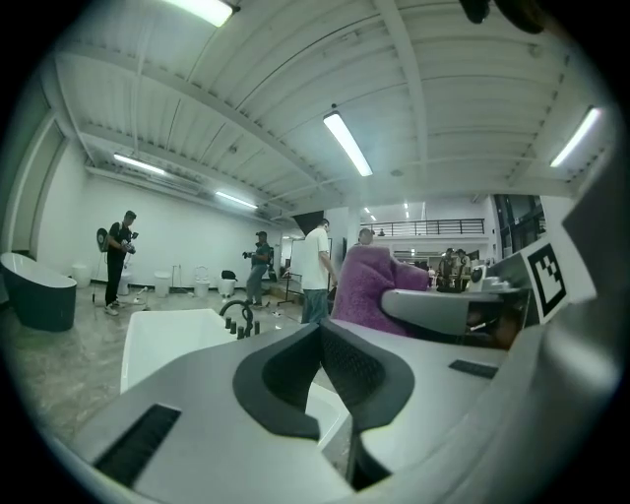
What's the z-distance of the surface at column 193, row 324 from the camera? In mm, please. 1020 mm
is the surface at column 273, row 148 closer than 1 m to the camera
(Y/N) N
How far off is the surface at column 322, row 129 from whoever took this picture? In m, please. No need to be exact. 1.70 m
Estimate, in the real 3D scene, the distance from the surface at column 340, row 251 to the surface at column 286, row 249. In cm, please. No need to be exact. 261 cm
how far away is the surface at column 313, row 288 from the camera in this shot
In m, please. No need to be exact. 1.67 m
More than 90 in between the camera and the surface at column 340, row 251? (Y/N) Y
